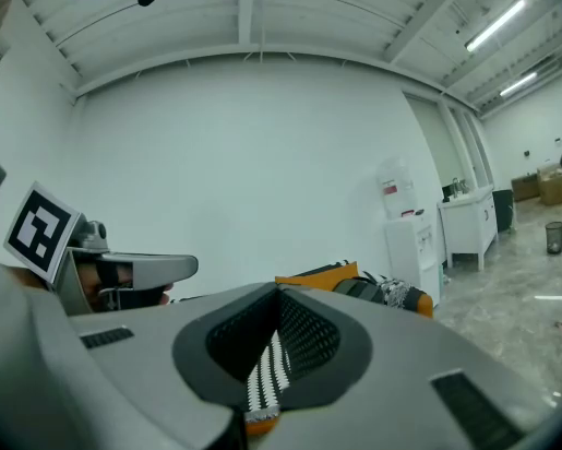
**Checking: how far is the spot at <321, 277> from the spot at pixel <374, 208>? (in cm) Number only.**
81.8

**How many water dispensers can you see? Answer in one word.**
One

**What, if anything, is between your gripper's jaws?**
A piece of black-and-white patterned fabric with an orange edge is visible between the jaws.

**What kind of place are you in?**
A large, white-walled indoor room

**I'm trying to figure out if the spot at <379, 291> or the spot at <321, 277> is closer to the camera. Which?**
spot at <379, 291>

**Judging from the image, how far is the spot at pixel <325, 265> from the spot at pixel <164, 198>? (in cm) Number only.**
130.3

